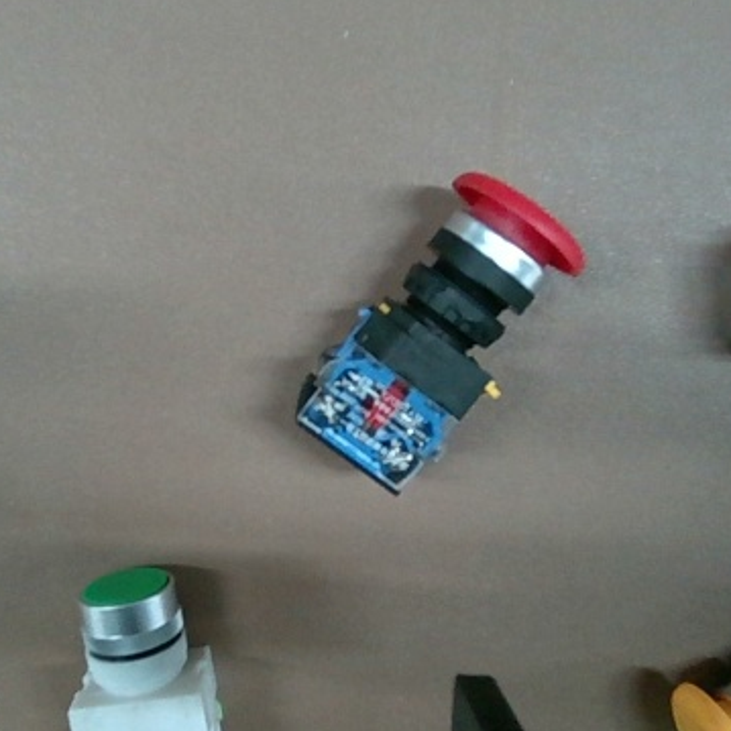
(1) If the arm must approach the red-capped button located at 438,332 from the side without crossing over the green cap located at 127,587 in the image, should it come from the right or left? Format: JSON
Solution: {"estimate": "right"}
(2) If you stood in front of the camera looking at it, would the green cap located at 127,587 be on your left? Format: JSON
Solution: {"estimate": "no"}
